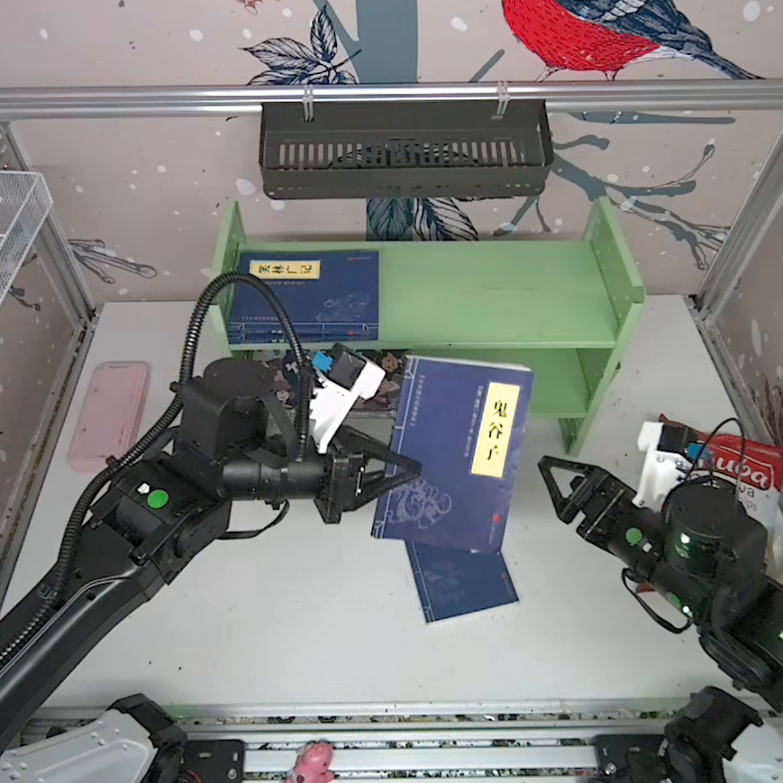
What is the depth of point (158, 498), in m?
0.494
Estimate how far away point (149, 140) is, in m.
1.019
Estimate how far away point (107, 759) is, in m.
0.579
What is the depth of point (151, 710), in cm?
67.9
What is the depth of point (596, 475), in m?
0.640
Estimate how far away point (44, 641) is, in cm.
43.2
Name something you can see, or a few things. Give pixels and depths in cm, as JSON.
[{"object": "black hanging wire basket", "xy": [312, 150], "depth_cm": 94.9}, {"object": "aluminium mounting rail", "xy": [522, 766], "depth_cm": 76.2}, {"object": "pink pig toy", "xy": [314, 769], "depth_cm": 73.3}]
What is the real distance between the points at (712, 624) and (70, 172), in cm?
105.9
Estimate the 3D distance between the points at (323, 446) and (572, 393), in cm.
50.4
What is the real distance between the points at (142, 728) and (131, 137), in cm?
81.2
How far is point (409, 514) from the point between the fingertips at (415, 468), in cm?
4.7
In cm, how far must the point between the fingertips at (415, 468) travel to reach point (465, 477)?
4.9
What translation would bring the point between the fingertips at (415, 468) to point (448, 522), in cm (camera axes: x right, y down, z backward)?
3.3, 5.4, -1.0
